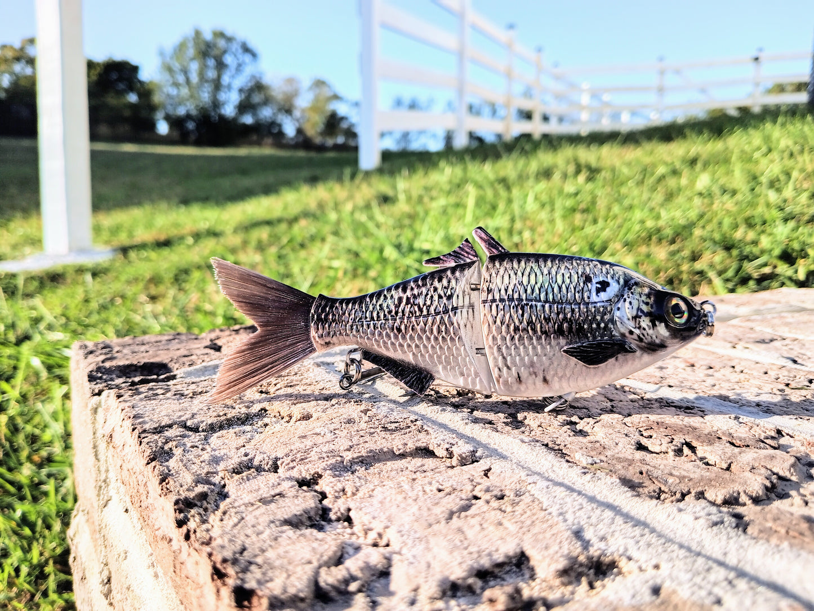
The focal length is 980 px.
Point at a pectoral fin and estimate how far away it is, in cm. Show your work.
Location: (598, 350)
Endpoints: (563, 353), (634, 346)
Apparent size = √((634 - 563)² + (353 - 346)²) = 71 px
Real size ≈ 2.5 cm
Depth = focal length · real size / apparent size = 980 · 2.5 / 71 = 34.5 cm
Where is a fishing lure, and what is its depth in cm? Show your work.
Location: (470, 325)
Endpoints: (226, 358), (711, 321)
Apparent size = √((711 - 226)² + (358 - 321)²) = 486 px
Real size ≈ 18.3 cm
Depth = focal length · real size / apparent size = 980 · 18.3 / 486 = 36.9 cm
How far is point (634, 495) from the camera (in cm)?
33.1
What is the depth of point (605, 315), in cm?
35.9
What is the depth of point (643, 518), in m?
0.318
